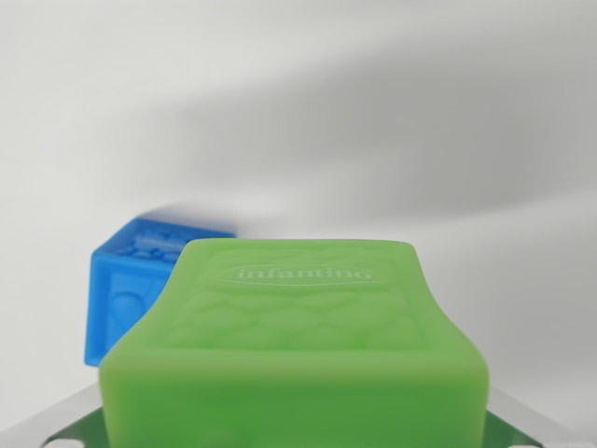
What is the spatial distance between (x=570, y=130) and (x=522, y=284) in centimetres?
8.2

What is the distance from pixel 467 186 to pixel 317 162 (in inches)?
3.01

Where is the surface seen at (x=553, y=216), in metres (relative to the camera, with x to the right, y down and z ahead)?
(0.126, -0.005, 0.242)

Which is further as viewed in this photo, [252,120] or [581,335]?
[581,335]

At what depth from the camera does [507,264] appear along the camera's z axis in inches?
9.84

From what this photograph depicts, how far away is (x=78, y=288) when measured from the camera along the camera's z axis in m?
0.26

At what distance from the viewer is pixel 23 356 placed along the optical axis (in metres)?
0.27

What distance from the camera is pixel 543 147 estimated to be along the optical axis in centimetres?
23.2

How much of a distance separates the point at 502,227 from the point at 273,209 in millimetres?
118

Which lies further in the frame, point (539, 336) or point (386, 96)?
point (539, 336)

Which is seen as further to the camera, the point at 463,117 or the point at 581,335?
the point at 581,335

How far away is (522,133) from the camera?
23.0 centimetres

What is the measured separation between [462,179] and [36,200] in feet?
0.71

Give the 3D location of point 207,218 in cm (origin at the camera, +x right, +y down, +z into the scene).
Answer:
(-5.1, -0.3, 24.4)

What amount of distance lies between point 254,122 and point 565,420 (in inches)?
9.72

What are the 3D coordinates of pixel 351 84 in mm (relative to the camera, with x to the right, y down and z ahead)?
(21, -67, 224)

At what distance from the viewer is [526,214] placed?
242mm

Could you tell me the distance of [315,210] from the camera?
24.2 centimetres

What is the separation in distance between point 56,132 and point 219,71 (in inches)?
3.39

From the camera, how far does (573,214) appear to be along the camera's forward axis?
242mm

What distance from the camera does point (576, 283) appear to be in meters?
0.25
